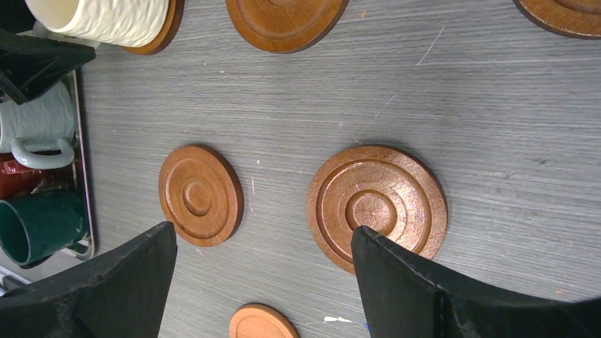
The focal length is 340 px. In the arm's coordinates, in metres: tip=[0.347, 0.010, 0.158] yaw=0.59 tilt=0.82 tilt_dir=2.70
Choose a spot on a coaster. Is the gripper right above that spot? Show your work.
Coaster: at (376, 189)
Going straight down, the gripper lands at: (350, 183)
Error right in the image ≈ 0.020 m
Error up in the image ≈ -0.004 m
Image right, in the arm's axes = (cos(yaw), sin(yaw)) = (cos(0.59), sin(0.59)) = (0.831, 0.556)
Image up, in the arm's axes = (-sin(yaw), cos(yaw)) = (-0.556, 0.831)
Move = error right × image right + error up × image up = 0.020 × (0.831, 0.556) + (-0.004) × (-0.556, 0.831) = (0.019, 0.008) m
Target = tip + move = (0.347, 0.010) + (0.019, 0.008) = (0.366, 0.018) m
Distance to move = √(0.019² + 0.008²) = 0.021 m
Lined up (within 0.02 m)? 0.021 ≥ 0.02, so no
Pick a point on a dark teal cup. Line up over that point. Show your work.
Dark teal cup: at (39, 221)
Going straight down, the gripper lands at: (350, 183)
Error right in the image ≈ -0.383 m
Error up in the image ≈ -0.073 m
Image right, in the arm's axes = (cos(yaw), sin(yaw)) = (cos(0.59), sin(0.59)) = (0.831, 0.556)
Image up, in the arm's axes = (-sin(yaw), cos(yaw)) = (-0.556, 0.831)
Move = error right × image right + error up × image up = -0.383 × (0.831, 0.556) + (-0.073) × (-0.556, 0.831) = (-0.278, -0.274) m
Target = tip + move = (0.347, 0.010) + (-0.278, -0.274) = (0.069, -0.264) m
Distance to move = √((-0.278)² + (-0.274)²) = 0.390 m
Lined up to begin with (within 0.02 m)? 0.390 ≥ 0.02, so no
